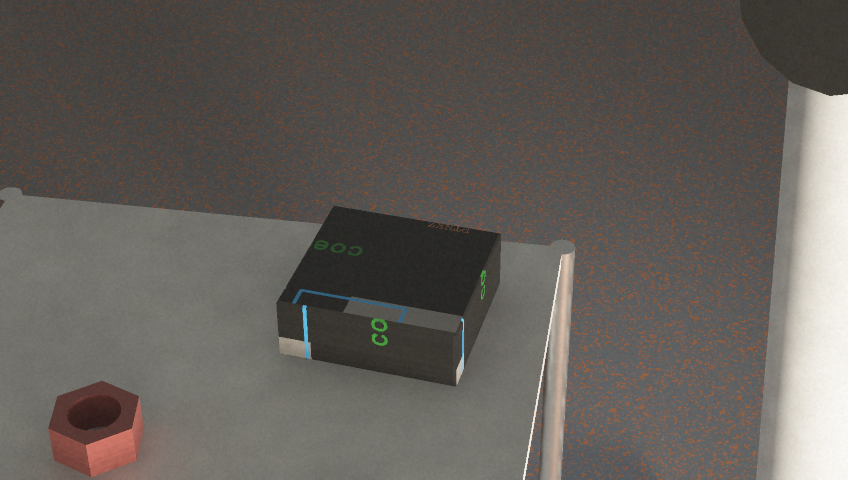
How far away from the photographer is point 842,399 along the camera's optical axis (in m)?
0.816

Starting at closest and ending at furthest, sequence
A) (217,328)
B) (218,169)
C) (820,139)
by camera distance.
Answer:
1. (217,328)
2. (820,139)
3. (218,169)

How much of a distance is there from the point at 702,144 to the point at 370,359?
1372 millimetres

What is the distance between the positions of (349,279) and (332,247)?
0.078 feet

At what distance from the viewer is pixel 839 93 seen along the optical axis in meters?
0.707

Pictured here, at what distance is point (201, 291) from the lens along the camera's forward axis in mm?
717

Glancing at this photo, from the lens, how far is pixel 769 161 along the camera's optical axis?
1950mm

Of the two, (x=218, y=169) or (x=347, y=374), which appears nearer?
(x=347, y=374)

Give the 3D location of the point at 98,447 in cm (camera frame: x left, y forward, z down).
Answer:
(12.3, 61.7, 7.9)

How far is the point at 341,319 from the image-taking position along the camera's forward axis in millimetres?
660

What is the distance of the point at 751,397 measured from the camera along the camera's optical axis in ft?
5.276

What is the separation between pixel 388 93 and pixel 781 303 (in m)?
1.312

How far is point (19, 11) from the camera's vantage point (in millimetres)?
2266

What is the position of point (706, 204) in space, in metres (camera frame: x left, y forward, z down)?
(-0.326, 1.878, -0.041)

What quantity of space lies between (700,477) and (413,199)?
532mm

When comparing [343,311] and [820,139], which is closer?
[343,311]

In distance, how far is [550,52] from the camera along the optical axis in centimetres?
216.5

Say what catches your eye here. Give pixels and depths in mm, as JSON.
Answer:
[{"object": "box", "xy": [390, 295], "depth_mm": 668}]
